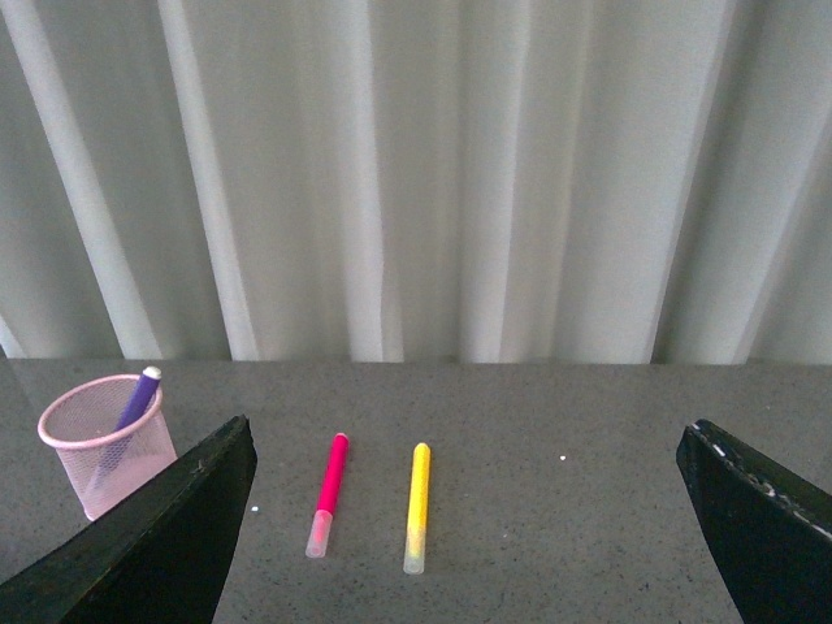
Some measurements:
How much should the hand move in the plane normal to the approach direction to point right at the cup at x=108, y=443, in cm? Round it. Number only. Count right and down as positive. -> [-24, 21]
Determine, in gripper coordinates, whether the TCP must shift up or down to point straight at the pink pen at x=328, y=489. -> down
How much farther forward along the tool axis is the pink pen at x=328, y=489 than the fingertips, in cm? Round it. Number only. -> 24
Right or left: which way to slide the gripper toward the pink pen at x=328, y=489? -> left
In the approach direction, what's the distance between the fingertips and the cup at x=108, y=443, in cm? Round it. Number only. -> 21
